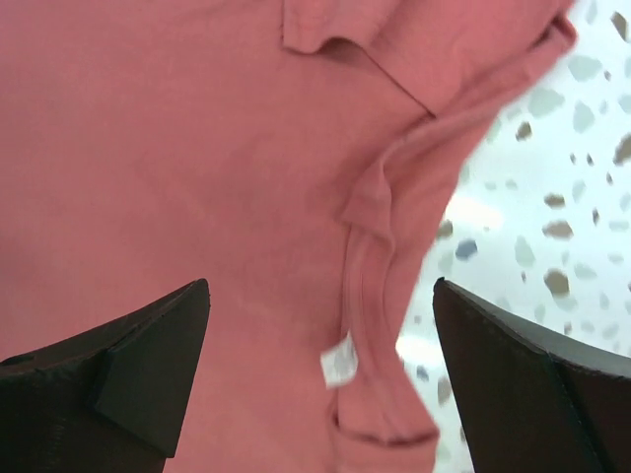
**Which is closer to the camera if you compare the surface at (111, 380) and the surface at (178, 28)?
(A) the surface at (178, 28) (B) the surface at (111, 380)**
B

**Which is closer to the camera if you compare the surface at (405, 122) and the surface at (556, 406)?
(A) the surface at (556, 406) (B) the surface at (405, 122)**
A

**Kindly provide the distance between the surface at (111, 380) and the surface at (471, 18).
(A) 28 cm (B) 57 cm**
A

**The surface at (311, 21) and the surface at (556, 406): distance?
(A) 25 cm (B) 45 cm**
A

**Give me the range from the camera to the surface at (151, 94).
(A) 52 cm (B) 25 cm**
B

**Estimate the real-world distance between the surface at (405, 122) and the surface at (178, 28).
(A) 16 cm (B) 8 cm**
A

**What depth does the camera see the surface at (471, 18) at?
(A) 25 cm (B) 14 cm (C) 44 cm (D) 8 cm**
A

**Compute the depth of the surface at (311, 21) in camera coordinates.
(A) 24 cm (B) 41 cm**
A

